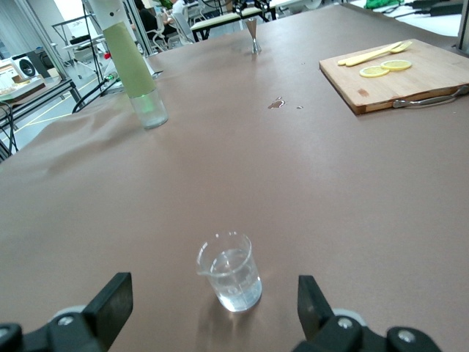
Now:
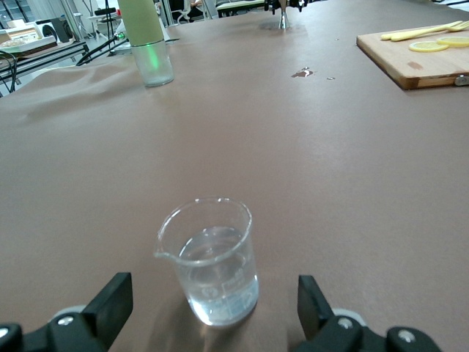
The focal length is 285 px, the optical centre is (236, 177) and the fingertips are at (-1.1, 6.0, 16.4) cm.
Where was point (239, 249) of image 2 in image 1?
[246, 263]
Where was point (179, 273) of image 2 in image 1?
[211, 282]
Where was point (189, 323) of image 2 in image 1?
[220, 311]
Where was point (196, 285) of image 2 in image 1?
[223, 287]
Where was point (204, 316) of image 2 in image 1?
[230, 306]
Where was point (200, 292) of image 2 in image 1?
[227, 291]
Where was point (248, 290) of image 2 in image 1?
[255, 286]
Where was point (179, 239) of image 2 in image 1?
[209, 261]
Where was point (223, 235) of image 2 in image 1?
[235, 254]
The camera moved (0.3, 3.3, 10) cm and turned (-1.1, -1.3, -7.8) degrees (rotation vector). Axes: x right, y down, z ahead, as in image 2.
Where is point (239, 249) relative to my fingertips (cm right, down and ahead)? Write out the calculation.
Same point in image 1: (246, 263)
Lens distortion: small
Corrected for the turn = (246, 263) rotated by (1.1, 1.3, 7.8) degrees = (241, 258)
Shift in y = 258 - 249 = 9 px, too small to triangulate
Estimated depth ≈ 14.8 cm
Right of the camera = (x - centre x) · depth / focal length = (239 - 236) · 14.8 / 285 = 0.2 cm
Down from the camera = (y - centre y) · depth / focal length = (249 - 177) · 14.8 / 285 = 3.7 cm
From the fingertips = (right, down, depth) - fingertips = (0.2, 3.7, 14.8) - (-1.1, 6.0, 16.4) = (1.3, -2.3, -1.6) cm
Between the fingers? no
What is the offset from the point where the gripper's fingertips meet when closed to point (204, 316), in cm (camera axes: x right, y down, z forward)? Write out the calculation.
Same point in image 1: (230, 306)
Lens distortion: small
Corrected for the turn = (230, 306) rotated by (1.1, 1.3, 7.8) degrees = (220, 298)
Shift in y = 298 - 316 = -18 px
Pixels from centre = 298 - 177 = 121 px
Depth = (focal length · move down - pixels from centre · move ahead) / shift = (285 · 3.3 - 121 · 10) / (-18) = (940.5 - 1210) / (-18) = -269.5 / (-18) = 15.0 cm
Right of the camera = (x - centre x) · depth / focal length = (204 - 236) · 15.0 / 285 = -1.7 cm
Down from the camera = (y - centre y) · depth / focal length = (316 - 177) · 15.0 / 285 = 7.3 cm
From the fingertips = (right, down, depth) - fingertips = (-1.7, 7.3, 15.0) - (-1.1, 6.0, 16.4) = (-0.6, 1.3, -1.4) cm
Between the fingers? maybe
